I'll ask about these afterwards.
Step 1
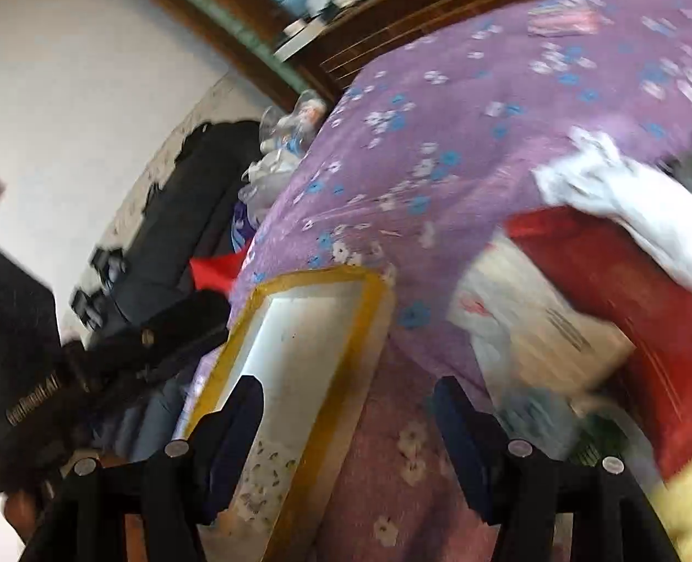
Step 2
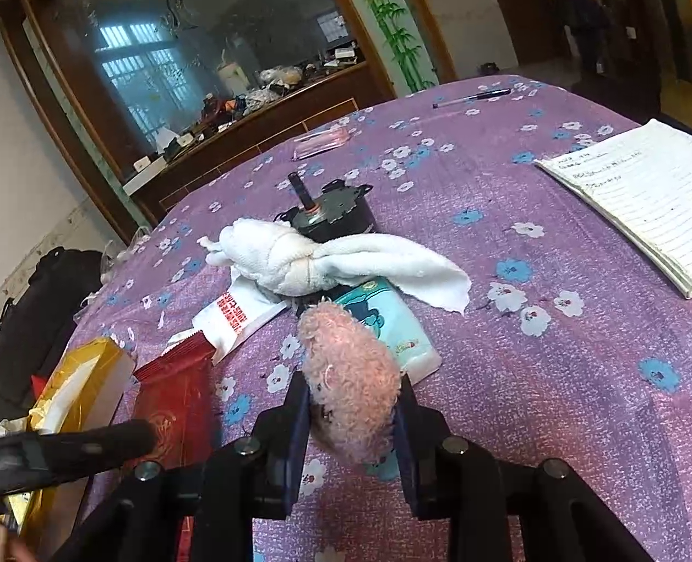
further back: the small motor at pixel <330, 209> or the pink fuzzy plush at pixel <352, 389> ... small motor
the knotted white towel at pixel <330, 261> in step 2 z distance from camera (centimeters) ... 20.1
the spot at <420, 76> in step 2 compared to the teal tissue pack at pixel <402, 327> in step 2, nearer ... teal tissue pack at pixel <402, 327> in step 2
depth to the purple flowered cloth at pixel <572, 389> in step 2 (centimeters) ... 11.9
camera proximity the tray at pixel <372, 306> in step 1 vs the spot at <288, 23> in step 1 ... tray at pixel <372, 306> in step 1
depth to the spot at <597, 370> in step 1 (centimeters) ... 12.0
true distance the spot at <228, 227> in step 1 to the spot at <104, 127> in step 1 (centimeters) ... 79.3
